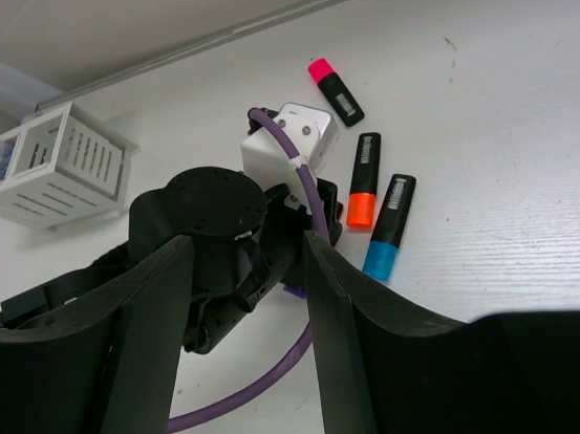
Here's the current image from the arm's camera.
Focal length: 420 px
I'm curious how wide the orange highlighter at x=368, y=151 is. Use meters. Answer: Just about 0.025 meters.
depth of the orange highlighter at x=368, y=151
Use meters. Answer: Approximately 0.431 meters.
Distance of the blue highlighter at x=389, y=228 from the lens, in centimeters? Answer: Maybe 38.5 centimeters.
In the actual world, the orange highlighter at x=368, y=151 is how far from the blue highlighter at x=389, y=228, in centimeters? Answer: Approximately 8.8 centimeters.
